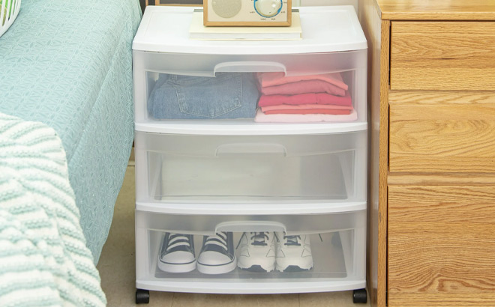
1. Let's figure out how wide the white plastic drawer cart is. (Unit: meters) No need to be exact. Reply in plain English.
Measured across, the white plastic drawer cart comes to 0.6 m.
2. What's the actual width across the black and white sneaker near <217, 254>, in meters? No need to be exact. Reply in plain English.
The span of the black and white sneaker near <217, 254> from edge to edge is 0.1 m.
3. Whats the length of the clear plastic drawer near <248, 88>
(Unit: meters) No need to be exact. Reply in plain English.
Judging from the image, the clear plastic drawer near <248, 88> is about 0.5 m long.
